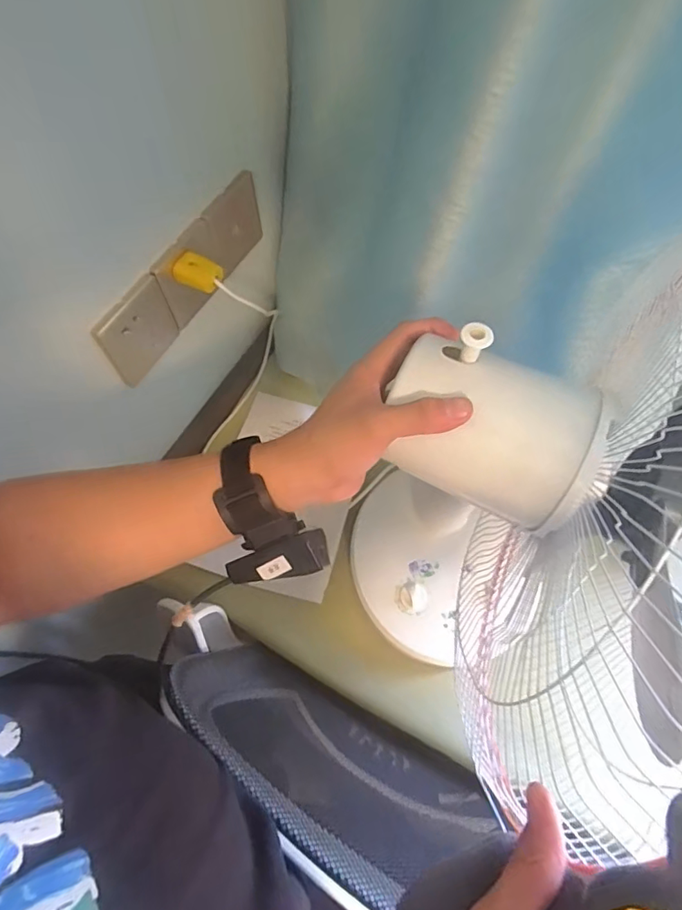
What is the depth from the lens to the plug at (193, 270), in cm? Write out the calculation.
Edge pixels: (174, 261), (219, 283)
Actual span parallel to the image plane ≈ 5.1 cm
Span in pixels = √((219 − 174)² + (283 − 261)²) = 50 px
Focal length ≈ 510 px
Distance = focal length × actual span ÷ span in pixels = 510 × 5.1 ÷ 50 = 52.0 cm
